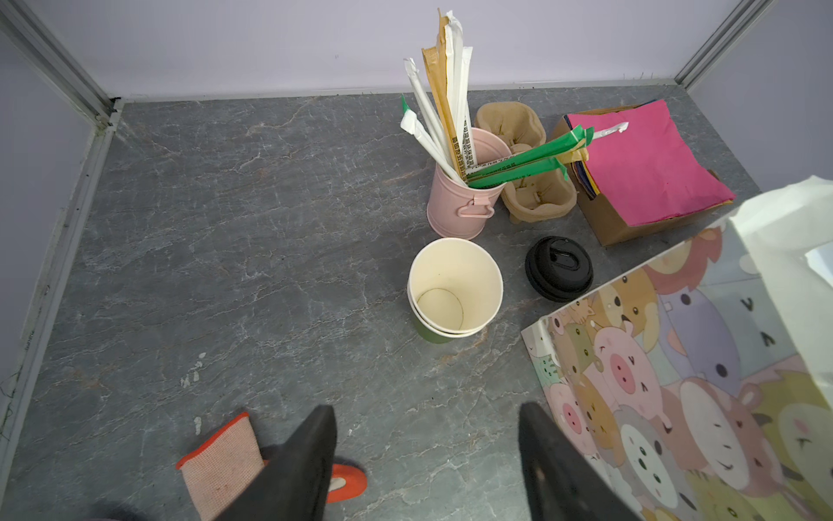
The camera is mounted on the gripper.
- can u tell if the black lid at [559, 268] is left or right of gripper
- right
- How far forward along the approach axis does the black lid at [559, 268] sit relative to the gripper's fingertips? Round it. Write numbers in words.
- twenty-eight centimetres
